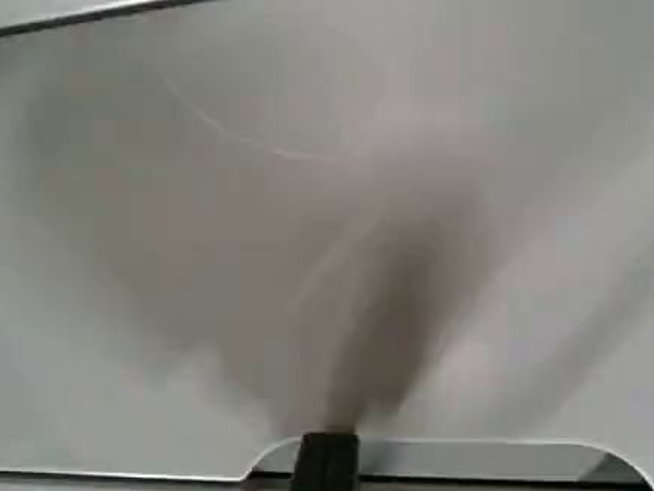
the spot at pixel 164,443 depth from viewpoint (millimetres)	175
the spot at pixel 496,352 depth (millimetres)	150
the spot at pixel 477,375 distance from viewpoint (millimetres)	151
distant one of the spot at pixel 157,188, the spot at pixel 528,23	spot at pixel 157,188
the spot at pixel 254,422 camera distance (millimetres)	168
